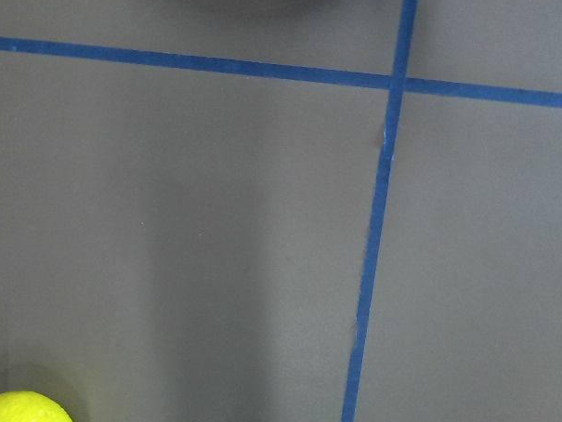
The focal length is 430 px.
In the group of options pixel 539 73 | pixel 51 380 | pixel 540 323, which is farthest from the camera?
pixel 51 380

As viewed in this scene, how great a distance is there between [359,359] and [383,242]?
0.317 ft

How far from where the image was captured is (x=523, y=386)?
0.339 meters

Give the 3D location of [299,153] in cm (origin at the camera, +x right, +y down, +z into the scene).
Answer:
(1.4, -4.3, 32.5)

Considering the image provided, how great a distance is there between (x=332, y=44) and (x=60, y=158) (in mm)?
226

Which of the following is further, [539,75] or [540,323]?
[540,323]

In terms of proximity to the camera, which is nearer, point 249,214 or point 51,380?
point 249,214

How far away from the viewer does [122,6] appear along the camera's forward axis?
0.319 metres

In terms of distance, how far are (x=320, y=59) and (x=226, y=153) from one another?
0.324 ft

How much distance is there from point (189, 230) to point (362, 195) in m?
0.137

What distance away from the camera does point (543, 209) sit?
0.321 meters

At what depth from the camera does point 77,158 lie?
0.335 m

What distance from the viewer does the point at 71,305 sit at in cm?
35.0

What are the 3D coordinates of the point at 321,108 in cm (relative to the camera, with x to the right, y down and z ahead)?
(3.1, -7.7, 32.0)

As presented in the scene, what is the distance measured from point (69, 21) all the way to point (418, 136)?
0.907 feet

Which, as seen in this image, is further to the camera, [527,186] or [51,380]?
[51,380]

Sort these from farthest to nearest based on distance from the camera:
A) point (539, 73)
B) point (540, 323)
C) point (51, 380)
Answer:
1. point (51, 380)
2. point (540, 323)
3. point (539, 73)

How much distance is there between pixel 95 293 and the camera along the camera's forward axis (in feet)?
1.142

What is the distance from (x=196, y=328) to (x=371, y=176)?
184 mm

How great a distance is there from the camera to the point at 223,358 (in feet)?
1.145

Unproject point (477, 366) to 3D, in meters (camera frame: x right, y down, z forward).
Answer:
(0.155, 0.123, 0.339)

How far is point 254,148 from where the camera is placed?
0.327 meters

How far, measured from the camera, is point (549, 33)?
12.04 inches
